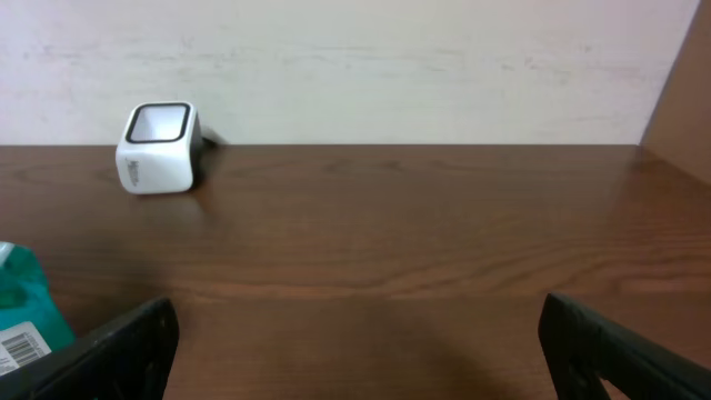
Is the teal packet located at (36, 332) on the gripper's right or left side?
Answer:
left
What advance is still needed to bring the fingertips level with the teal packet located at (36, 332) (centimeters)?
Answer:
6.6 cm
